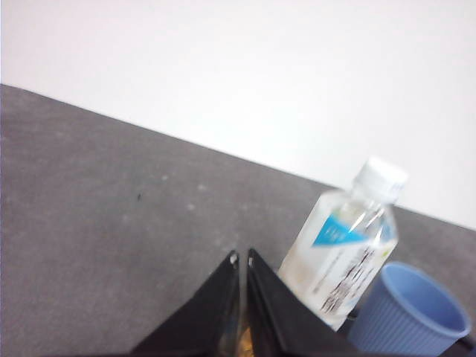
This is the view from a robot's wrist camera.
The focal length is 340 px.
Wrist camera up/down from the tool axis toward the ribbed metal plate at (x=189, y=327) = ribbed metal plate not visible
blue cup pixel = (x=409, y=316)
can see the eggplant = false
